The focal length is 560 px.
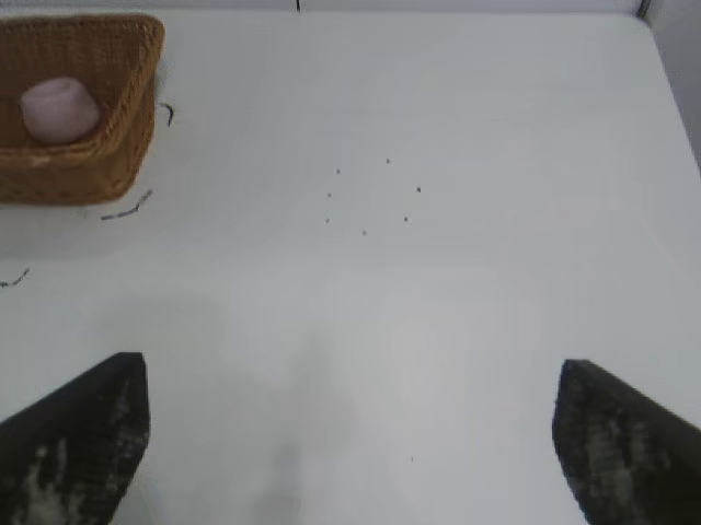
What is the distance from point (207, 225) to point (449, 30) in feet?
1.156

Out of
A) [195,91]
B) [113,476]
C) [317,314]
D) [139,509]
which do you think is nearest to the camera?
[113,476]

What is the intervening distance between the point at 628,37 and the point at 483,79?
172mm

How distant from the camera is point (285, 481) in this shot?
1.104ft

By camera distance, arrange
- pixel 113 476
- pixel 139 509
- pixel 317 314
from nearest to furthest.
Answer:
pixel 113 476 < pixel 139 509 < pixel 317 314

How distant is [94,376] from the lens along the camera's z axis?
4.06 inches

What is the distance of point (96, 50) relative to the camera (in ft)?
1.730

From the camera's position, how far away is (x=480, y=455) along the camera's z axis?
0.342 metres

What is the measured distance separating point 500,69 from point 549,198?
6.99 inches

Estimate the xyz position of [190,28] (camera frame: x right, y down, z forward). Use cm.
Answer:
(-18.5, -25.0, 63.8)

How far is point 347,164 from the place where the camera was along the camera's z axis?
0.499 metres

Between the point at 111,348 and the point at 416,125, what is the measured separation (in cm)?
32.3

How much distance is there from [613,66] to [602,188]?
0.575 ft

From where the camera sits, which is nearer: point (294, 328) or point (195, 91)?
point (294, 328)

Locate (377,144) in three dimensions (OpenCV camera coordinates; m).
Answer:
(0.021, -0.097, 0.512)

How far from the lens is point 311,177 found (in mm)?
491

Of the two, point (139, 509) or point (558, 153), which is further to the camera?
point (558, 153)

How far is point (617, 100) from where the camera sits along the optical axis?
537 millimetres

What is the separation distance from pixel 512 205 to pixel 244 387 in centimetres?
25.6

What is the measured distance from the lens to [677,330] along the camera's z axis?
390mm

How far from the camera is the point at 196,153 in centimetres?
51.5

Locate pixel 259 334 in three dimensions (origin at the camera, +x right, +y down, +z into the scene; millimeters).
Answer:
(-67, 60, 399)
